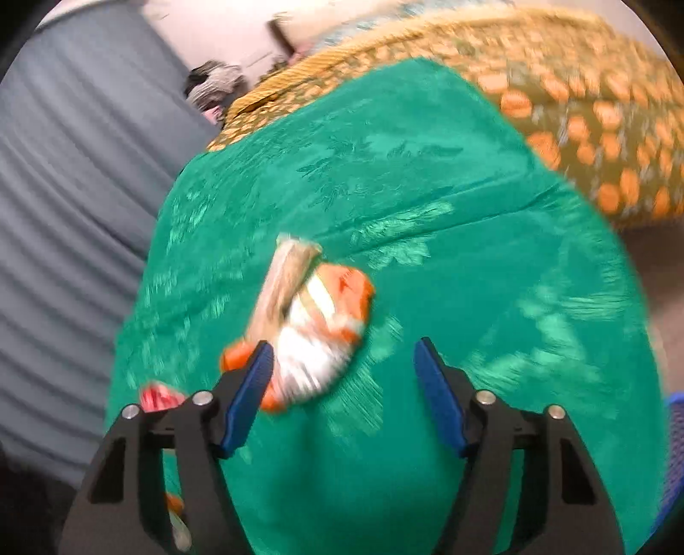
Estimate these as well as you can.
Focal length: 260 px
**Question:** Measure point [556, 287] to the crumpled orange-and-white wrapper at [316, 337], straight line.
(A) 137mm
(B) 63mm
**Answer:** A

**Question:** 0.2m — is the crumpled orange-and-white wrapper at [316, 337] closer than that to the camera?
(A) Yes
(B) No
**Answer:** A

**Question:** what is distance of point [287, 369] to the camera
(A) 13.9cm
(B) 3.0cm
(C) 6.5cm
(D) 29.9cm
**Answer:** A

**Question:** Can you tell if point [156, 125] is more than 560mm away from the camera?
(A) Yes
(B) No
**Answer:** A

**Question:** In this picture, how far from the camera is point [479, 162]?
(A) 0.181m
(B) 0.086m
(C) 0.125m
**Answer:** A

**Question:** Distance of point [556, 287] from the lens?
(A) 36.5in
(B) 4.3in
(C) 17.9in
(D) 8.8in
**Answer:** B

